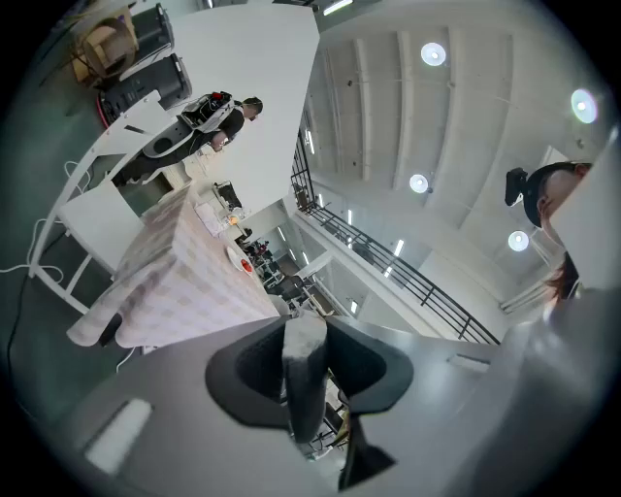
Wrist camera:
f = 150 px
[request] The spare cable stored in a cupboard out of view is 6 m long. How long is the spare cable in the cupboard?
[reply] 6 m
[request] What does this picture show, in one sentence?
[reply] A tilted fisheye view from a gripper shows a large white-ceilinged indoor space with a checked cloth-covered table, a white chair, black railings and people wearing head-mounted gear.
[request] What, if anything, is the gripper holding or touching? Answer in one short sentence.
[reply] It seems to have a pale, greyish-white object between its dark fingers, but what that is isn't clear.
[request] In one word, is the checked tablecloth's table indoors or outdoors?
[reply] Indoors
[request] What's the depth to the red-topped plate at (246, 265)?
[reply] 2.5ft
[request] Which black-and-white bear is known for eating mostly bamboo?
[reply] The giant panda
